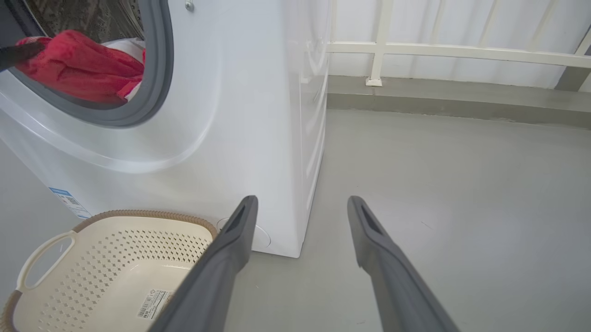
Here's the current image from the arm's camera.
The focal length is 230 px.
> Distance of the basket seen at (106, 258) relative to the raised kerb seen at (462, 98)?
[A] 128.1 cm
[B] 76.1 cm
[A]
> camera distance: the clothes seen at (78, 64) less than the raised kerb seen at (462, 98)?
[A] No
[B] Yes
[B]
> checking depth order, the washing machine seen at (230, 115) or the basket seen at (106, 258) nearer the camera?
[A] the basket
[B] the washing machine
[B]
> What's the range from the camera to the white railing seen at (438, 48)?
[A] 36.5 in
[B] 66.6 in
[A]
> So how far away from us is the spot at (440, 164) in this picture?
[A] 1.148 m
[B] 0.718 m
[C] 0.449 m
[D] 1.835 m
[B]
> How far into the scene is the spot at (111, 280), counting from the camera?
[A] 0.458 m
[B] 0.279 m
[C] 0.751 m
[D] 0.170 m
[A]
